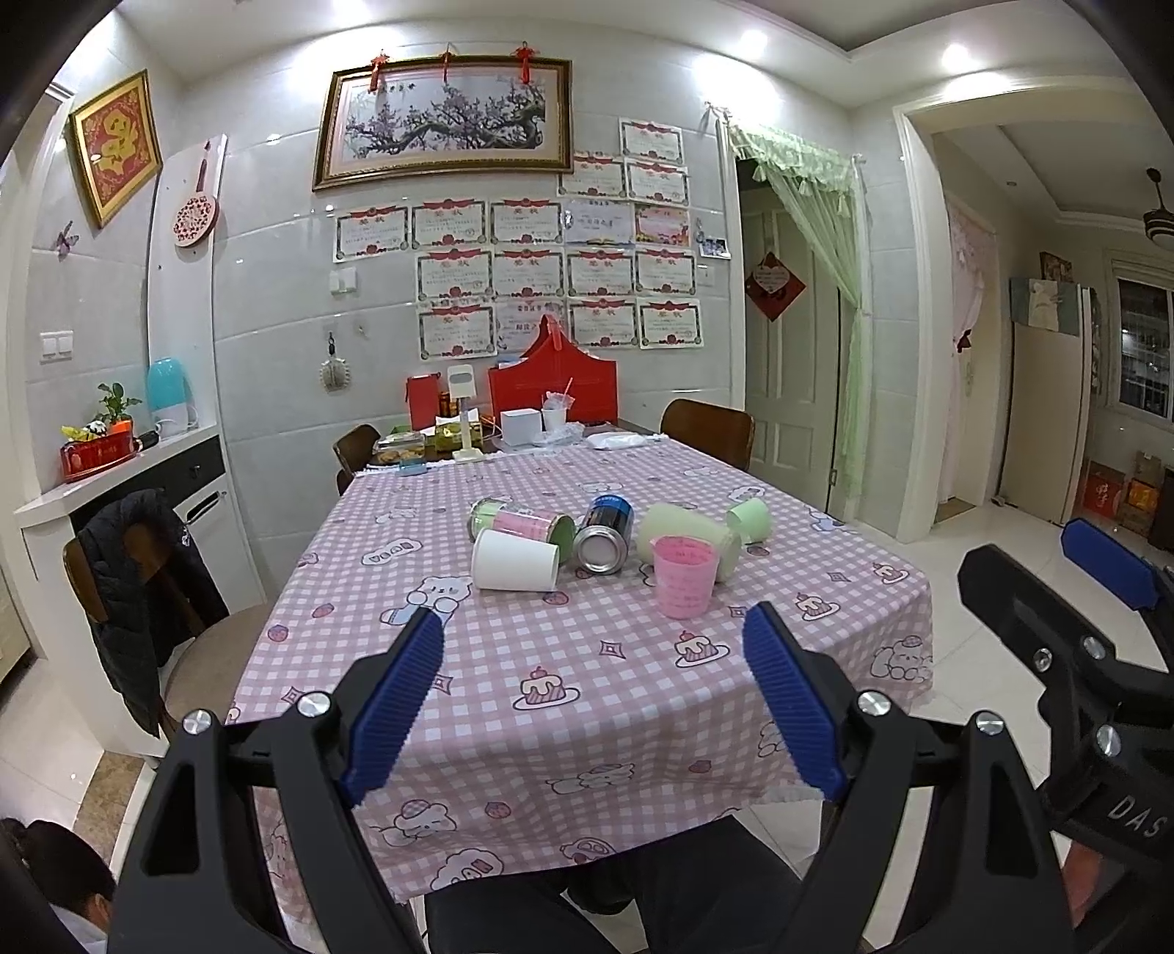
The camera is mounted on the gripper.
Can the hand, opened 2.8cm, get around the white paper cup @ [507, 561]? No
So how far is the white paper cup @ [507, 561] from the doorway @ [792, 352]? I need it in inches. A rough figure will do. Somewhere around 97in.
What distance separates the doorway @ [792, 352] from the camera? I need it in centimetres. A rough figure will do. The camera is 239cm from the doorway @ [792, 352].
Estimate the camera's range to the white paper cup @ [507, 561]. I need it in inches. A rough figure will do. 19in or so.
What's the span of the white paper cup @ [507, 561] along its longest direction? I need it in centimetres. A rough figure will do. 9cm.
